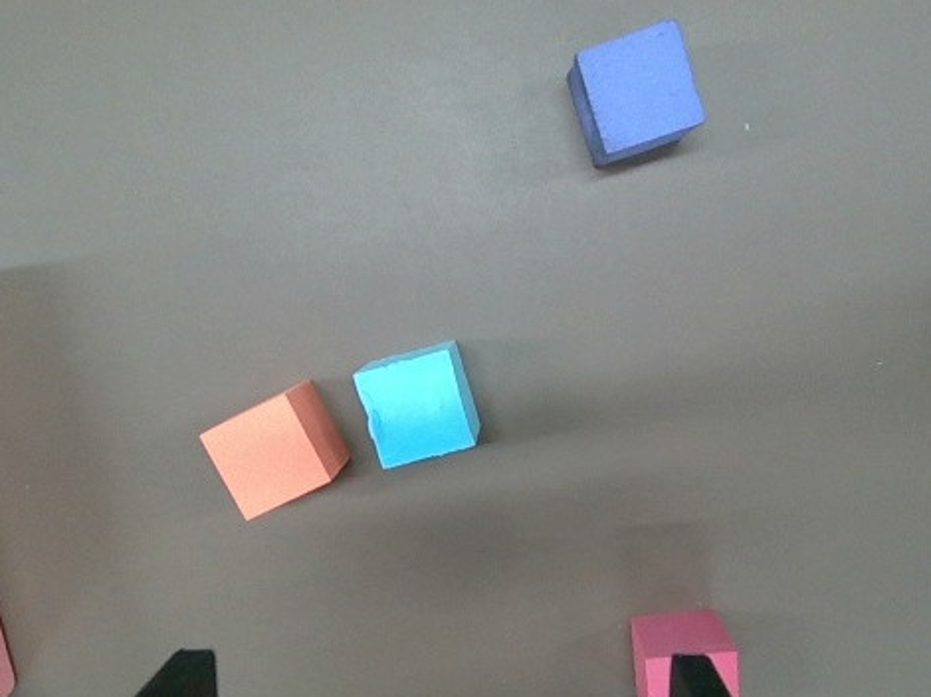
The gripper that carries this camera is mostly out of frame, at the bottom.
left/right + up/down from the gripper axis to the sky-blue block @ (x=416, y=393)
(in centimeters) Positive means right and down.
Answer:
(-3.6, -3.0)
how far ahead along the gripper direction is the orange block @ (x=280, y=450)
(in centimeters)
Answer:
29.4
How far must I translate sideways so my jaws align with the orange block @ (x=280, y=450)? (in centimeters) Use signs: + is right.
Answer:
-11.9
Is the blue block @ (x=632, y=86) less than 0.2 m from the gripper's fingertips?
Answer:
no
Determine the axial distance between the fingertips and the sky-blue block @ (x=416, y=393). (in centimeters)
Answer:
29.0
